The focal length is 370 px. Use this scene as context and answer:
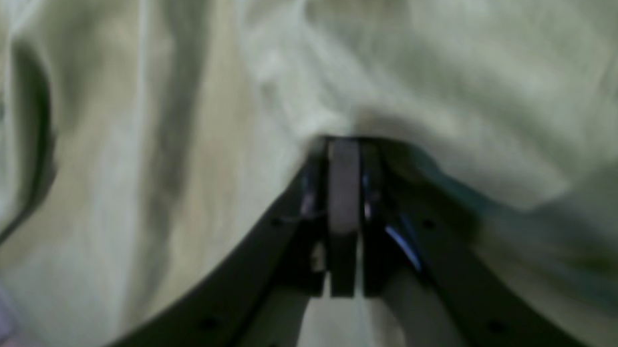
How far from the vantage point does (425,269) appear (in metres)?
0.068

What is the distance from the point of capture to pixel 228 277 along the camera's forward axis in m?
0.069

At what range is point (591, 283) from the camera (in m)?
0.085

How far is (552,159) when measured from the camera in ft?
0.263

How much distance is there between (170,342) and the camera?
0.055 metres

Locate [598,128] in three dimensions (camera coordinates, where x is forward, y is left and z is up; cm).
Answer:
(7.4, -6.4, 1.0)

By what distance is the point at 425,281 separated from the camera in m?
0.067

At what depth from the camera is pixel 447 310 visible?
2.29 inches

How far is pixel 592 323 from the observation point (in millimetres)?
87

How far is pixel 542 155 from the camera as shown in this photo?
3.16 inches
